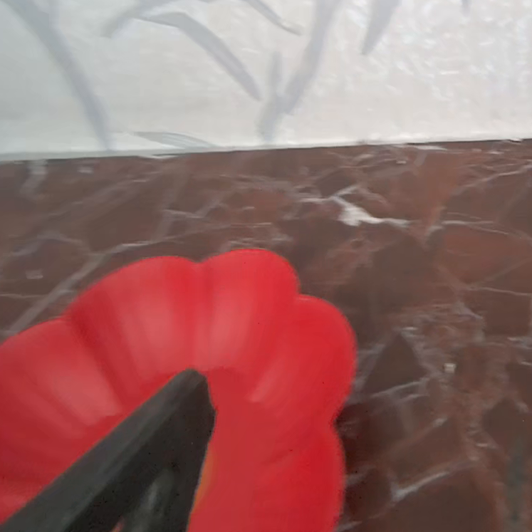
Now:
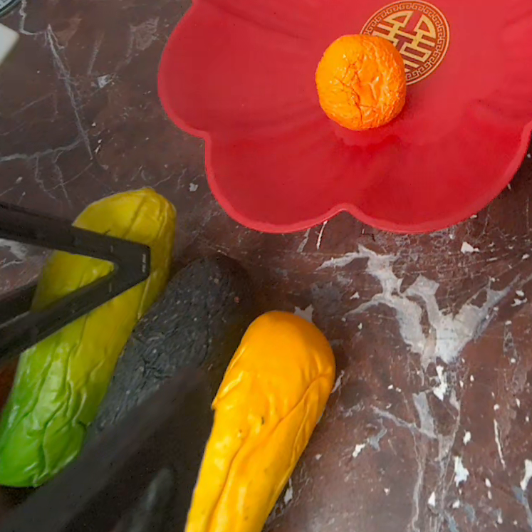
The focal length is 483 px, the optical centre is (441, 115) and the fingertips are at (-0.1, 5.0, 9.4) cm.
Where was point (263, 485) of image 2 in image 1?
out of view
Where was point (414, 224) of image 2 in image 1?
out of view
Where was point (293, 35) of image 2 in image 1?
[37, 479]
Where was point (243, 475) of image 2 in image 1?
out of view
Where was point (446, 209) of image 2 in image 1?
out of view
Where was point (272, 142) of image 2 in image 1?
out of view
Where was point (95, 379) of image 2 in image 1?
out of view
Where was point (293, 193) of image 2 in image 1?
out of view
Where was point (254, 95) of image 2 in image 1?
out of view
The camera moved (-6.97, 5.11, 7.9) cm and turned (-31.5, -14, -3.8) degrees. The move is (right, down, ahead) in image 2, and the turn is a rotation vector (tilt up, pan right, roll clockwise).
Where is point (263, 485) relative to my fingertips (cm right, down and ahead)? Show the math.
Same point in image 1: out of view, so can't triangulate
Depth by eye ≈ 19.1 cm
Right of the camera ≈ -7.0 cm
Down from the camera ≈ 13.7 cm
Offset = (right, down, depth) - fingertips = (-7.0, 13.7, 19.1) - (-0.1, 5.0, 9.4) = (-6.9, 8.7, 9.7) cm
Would closing now pinch that exact spot? no
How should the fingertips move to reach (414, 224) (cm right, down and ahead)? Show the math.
Same point in image 1: out of view, so can't triangulate
Depth by eye ≈ 19.7 cm
Right of the camera ≈ -1.1 cm
Down from the camera ≈ 4.2 cm
Offset = (right, down, depth) - fingertips = (-1.1, 4.2, 19.7) - (-0.1, 5.0, 9.4) = (-1.0, -0.8, 10.3) cm
Would closing now pinch that exact spot? no
